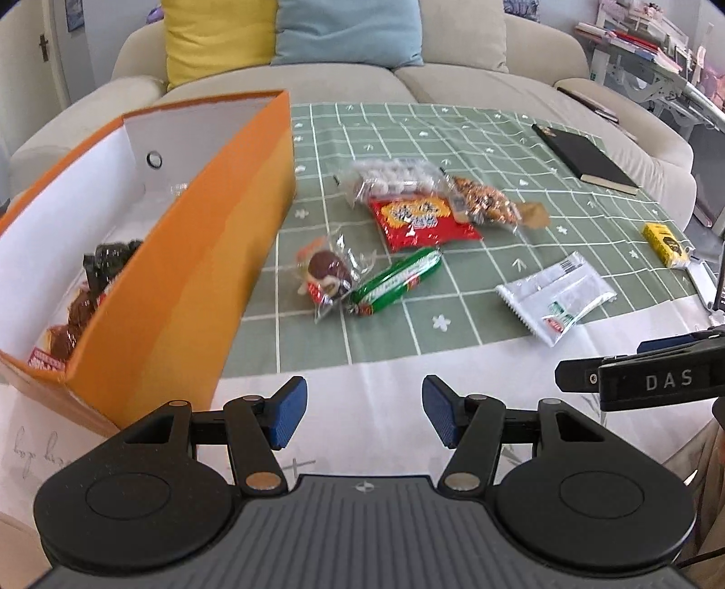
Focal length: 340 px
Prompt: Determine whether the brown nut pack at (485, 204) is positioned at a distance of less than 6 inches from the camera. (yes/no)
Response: No

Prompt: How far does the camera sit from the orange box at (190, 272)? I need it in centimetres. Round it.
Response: Along the camera's viewing axis, the orange box at (190, 272) is 16 centimetres out.

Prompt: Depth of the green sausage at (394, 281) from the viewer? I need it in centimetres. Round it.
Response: The z-distance from the camera to the green sausage at (394, 281) is 24 centimetres.

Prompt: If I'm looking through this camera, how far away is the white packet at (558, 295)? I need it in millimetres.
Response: From the lens, the white packet at (558, 295) is about 249 millimetres away.

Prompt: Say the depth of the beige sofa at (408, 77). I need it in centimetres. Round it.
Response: The beige sofa at (408, 77) has a depth from the camera of 73 centimetres.

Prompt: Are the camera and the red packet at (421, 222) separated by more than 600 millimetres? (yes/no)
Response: No

